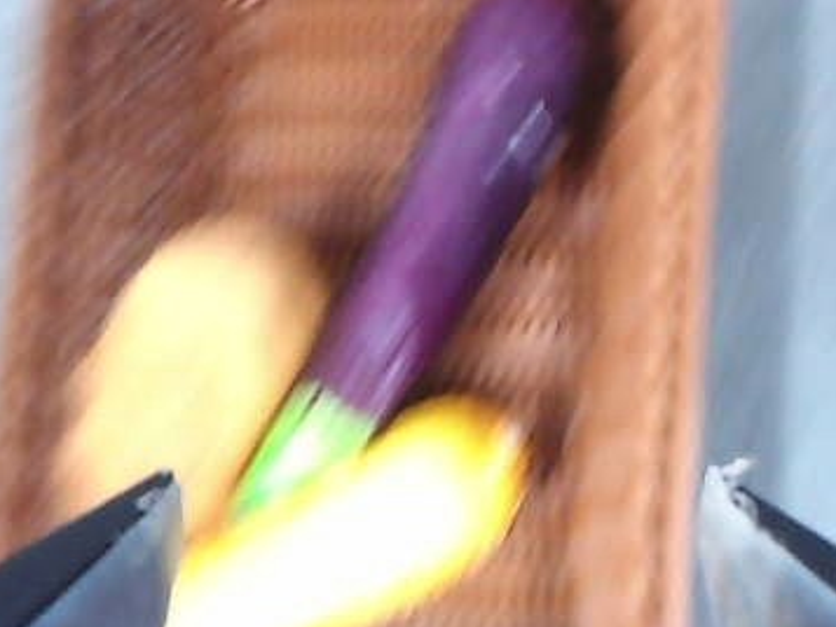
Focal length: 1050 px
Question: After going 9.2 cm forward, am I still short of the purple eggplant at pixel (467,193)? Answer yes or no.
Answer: Yes.

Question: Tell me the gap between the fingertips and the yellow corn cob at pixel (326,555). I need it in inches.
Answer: 6 in.

